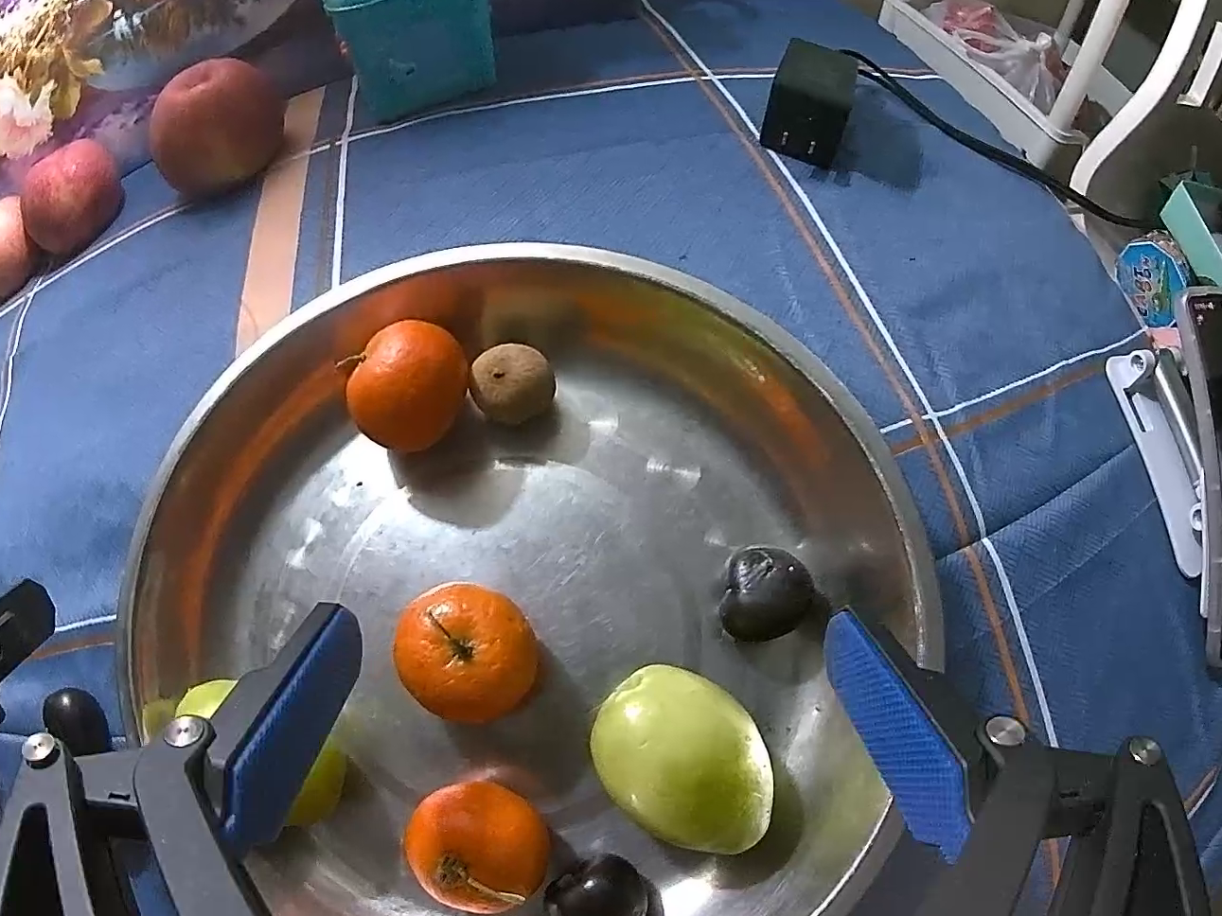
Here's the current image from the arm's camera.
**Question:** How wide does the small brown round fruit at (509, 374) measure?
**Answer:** About 2.5cm, judging by the image.

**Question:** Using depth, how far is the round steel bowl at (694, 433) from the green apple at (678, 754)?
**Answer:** Around 9.9cm, point to point.

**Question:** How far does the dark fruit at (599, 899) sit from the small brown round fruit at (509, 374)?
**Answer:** Roughly 14.7cm in a straight line.

